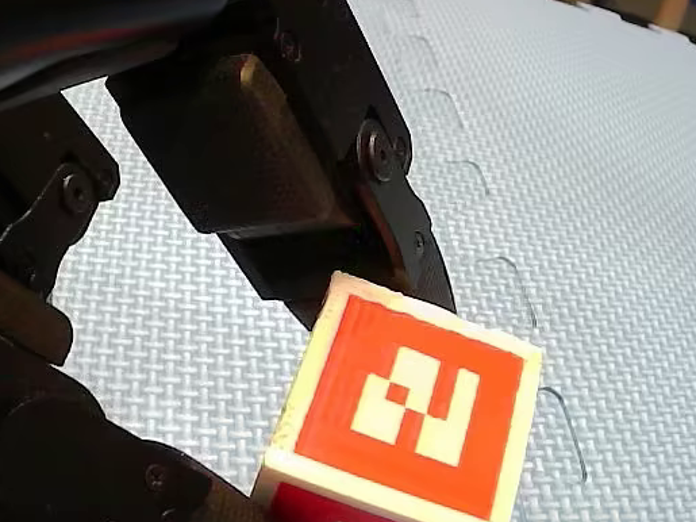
Ranking the spot at pixel (512, 134) and the spot at pixel (150, 294) by depth, the farther comes out as the spot at pixel (512, 134).
The spot at pixel (614, 233) has a depth from the camera of 12.7 in.
Measured from the camera, the farther of the spot at pixel (685, 333) and the spot at pixel (688, 149) is the spot at pixel (688, 149).
Between the spot at pixel (614, 233) and the spot at pixel (546, 30), the distance is 7.0 in.
